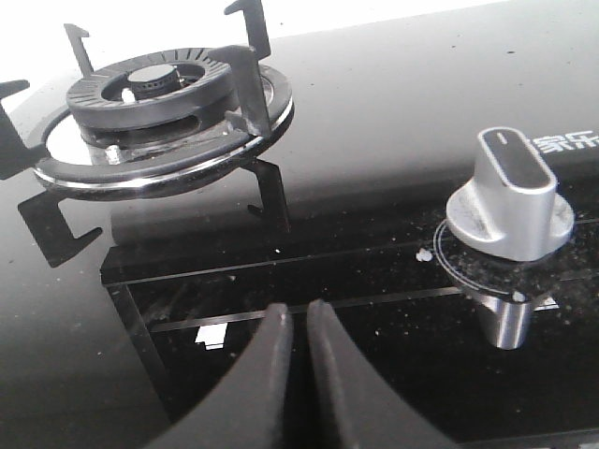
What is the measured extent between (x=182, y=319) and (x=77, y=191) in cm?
13.6

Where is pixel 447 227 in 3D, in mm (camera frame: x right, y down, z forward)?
(63, 9, 196)

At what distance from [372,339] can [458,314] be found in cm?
3.1

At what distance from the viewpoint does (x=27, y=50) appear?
582 mm

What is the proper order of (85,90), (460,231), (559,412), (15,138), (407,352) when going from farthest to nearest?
(85,90), (15,138), (460,231), (407,352), (559,412)

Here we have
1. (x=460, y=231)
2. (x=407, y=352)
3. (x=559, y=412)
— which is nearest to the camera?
(x=559, y=412)

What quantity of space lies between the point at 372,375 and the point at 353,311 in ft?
0.323

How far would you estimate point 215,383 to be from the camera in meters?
0.152

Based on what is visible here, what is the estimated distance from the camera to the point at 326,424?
0.242ft

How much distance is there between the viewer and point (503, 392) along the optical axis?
0.135m

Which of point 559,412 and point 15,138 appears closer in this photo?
point 559,412

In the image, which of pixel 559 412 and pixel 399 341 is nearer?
pixel 559 412

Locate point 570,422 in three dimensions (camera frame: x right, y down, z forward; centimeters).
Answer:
(7.3, 5.8, 12.5)

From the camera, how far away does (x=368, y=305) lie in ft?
0.557

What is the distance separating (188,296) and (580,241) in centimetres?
15.5

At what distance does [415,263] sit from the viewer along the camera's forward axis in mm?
183

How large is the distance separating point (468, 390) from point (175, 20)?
548mm

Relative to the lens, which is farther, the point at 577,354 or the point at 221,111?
the point at 221,111

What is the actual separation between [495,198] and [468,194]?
22mm

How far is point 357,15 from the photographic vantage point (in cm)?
55.4

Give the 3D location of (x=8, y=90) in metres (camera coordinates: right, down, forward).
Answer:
(-0.165, -0.065, 0.265)

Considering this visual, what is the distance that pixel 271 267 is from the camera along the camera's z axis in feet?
0.638

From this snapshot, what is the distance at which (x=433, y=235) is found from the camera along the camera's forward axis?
0.637 feet
